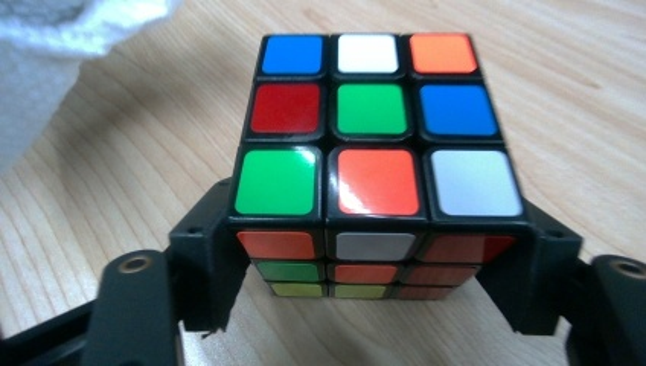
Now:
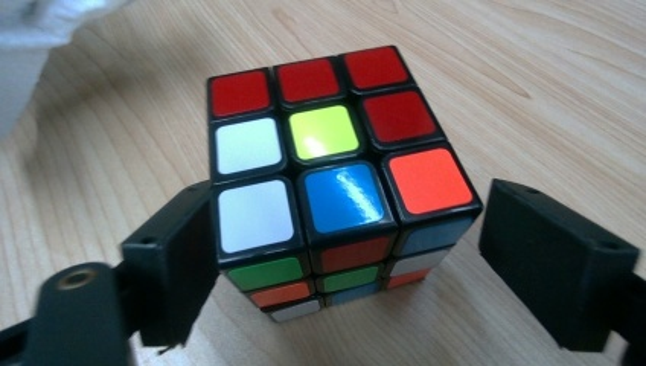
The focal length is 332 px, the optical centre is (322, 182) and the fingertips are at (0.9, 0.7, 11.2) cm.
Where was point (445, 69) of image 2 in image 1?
[503, 63]
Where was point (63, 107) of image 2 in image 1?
[86, 132]
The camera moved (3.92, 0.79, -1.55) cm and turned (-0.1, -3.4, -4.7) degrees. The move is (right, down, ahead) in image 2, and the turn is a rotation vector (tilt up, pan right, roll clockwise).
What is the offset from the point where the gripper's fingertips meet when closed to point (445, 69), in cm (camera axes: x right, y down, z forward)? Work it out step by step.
In image 1: (503, 63)
Lens distortion: small
Without the rotation = (503, 63) rotated by (0.1, 3.4, 4.7) degrees = (539, 75)
Shift in x = 539 - 445 = 94 px
Pixels from centre = 539 - 322 = 217 px
Depth = (focal length * move right - pixels from centre * move ahead) / shift = (332 * 3.92 - 217 * (-1.55)) / 94 = (1301.44 - (-336.35)) / 94 = 1637.79 / 94 = 17.4 cm
Right of the camera = (x - centre x) * depth / focal length = (445 - 322) * 17.4 / 332 = 6.4 cm
Down from the camera = (y - centre y) * depth / focal length = (69 - 182) * 17.4 / 332 = -5.9 cm
Offset = (right, down, depth) - fingertips = (6.4, -5.9, 17.4) - (0.9, 0.7, 11.2) = (5.5, -6.6, 6.2) cm
If I closed now, would that point be between the fingertips? no
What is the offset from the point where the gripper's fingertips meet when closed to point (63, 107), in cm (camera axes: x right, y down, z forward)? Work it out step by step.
In image 1: (86, 132)
Lens distortion: small
Without the rotation = (86, 132) rotated by (0.1, 3.4, 4.7) degrees = (119, 116)
Shift in x = 119 - 63 = 56 px
Pixels from centre = 119 - 322 = -203 px
Depth = (focal length * move right - pixels from centre * move ahead) / shift = (332 * 3.92 - (-203) * (-1.55)) / 56 = (1301.44 - 314.65) / 56 = 986.79 / 56 = 17.6 cm
Right of the camera ~ -13.9 cm
Down from the camera ~ -4.0 cm
Offset = (right, down, depth) - fingertips = (-13.9, -4.0, 17.6) - (0.9, 0.7, 11.2) = (-14.8, -4.7, 6.4) cm
If I closed now, would that point be between the fingertips? no
